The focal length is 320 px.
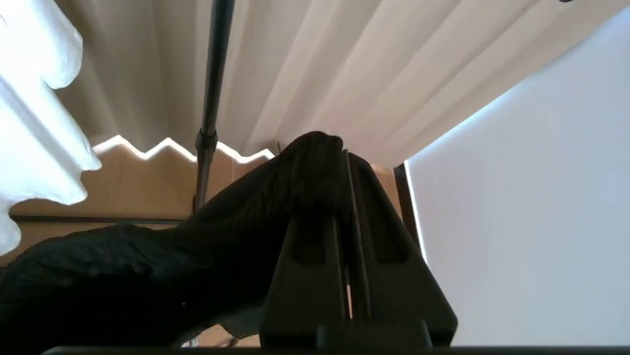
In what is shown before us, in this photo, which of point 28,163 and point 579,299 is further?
point 579,299

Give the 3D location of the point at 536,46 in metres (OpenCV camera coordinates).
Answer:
(0.616, -0.359, 0.887)

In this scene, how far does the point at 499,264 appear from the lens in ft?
3.570

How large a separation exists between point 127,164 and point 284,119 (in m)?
0.633

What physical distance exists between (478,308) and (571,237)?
423 mm

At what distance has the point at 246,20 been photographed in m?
0.792

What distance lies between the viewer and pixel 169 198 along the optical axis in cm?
122.7

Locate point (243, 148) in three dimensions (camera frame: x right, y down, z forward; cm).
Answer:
(-28.3, -11.1, 128.5)

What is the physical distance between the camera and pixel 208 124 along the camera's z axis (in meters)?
0.460

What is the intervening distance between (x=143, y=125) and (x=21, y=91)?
22.74 inches

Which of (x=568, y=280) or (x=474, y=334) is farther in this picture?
(x=474, y=334)

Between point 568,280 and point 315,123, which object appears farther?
point 315,123

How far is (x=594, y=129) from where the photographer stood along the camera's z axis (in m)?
0.854

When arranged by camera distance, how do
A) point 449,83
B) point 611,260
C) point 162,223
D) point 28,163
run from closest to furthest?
point 28,163
point 611,260
point 449,83
point 162,223

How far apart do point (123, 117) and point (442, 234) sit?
126.3cm

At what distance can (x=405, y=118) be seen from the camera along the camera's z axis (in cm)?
119.7

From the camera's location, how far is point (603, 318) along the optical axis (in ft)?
2.665

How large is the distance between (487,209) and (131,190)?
1.301 metres

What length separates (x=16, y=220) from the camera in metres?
1.026

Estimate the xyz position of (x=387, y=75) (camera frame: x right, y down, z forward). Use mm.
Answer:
(216, -300, 957)

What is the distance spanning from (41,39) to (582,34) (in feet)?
3.970

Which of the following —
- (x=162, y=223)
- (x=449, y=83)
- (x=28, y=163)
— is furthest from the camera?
(x=162, y=223)

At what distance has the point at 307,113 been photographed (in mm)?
1122
